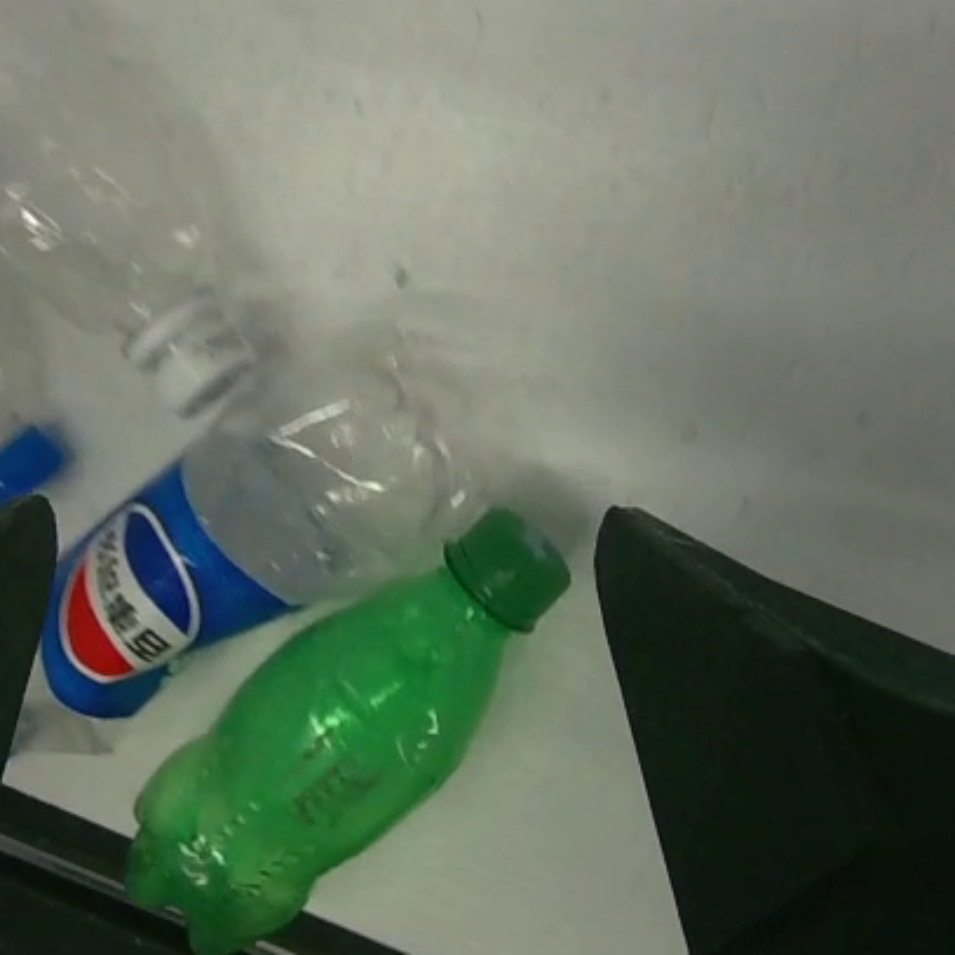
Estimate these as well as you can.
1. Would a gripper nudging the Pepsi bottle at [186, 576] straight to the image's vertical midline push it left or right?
Right
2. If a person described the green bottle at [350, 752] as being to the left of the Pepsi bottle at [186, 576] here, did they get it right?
No
